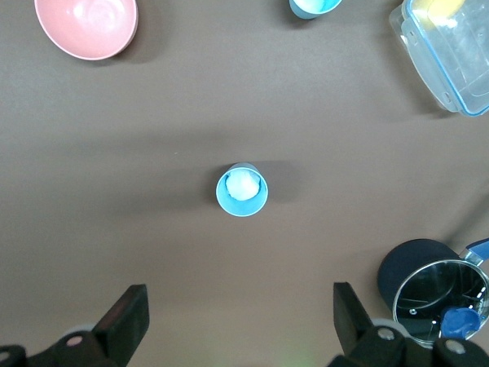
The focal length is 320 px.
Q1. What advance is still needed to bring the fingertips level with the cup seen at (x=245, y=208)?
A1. 334 millimeters in the pointing direction.

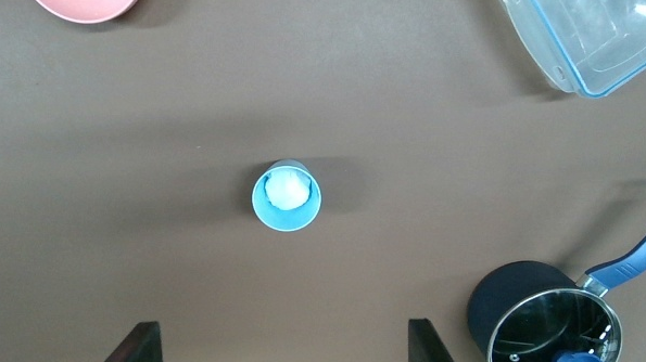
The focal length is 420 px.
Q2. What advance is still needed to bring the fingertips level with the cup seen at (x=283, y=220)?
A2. 335 millimeters in the pointing direction.

